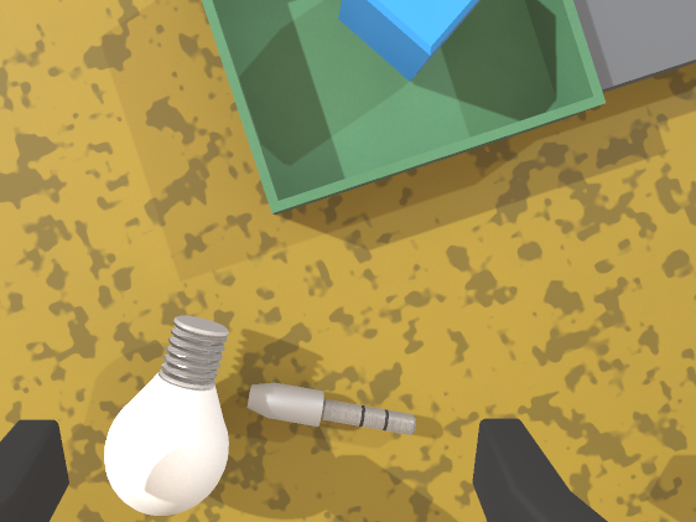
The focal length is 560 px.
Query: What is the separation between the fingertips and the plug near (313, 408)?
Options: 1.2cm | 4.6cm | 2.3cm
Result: 4.6cm
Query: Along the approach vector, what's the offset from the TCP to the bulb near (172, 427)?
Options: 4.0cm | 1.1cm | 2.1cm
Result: 2.1cm
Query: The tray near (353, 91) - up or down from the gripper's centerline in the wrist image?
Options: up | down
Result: up
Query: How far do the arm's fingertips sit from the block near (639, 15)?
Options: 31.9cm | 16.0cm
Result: 16.0cm
